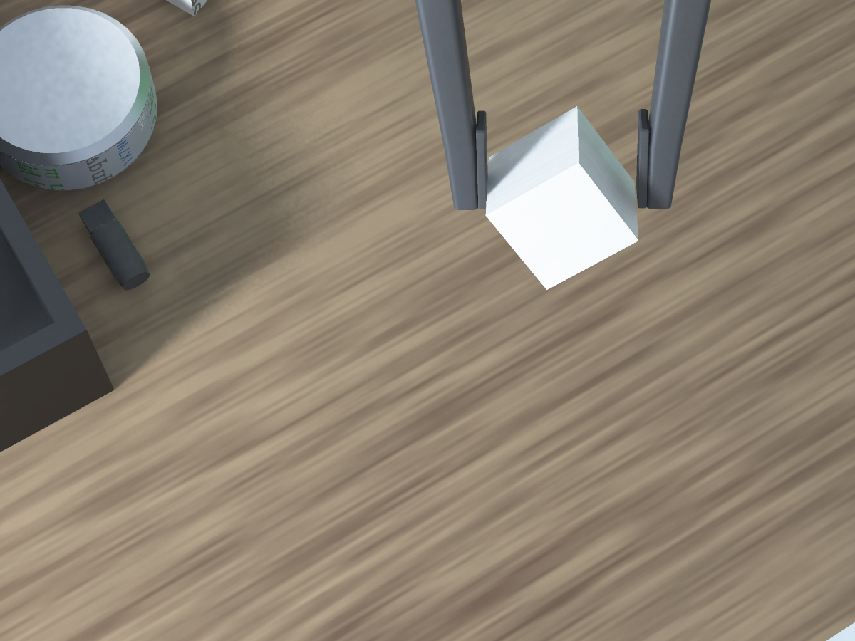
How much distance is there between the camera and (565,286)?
0.82m

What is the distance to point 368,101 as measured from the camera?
851mm

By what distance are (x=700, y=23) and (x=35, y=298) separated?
0.45 metres

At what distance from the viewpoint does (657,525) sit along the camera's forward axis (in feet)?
2.54

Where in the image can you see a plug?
(115,246)

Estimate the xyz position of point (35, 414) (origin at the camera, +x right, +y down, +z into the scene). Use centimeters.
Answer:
(-17.2, 4.1, 76.9)

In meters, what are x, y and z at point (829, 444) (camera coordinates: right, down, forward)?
(0.181, 0.056, 0.789)

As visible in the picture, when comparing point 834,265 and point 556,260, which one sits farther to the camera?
point 834,265

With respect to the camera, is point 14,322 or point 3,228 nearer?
point 3,228

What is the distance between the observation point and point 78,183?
821 millimetres

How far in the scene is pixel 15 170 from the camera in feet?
2.68

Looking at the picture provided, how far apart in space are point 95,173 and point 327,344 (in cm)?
13.6

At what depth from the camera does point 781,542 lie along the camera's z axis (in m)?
0.77

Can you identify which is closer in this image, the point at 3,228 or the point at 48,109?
the point at 3,228

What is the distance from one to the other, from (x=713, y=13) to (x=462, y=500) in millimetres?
281

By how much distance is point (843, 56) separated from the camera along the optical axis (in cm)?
86.3

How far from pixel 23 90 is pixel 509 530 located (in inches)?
11.87

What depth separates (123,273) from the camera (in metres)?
0.80
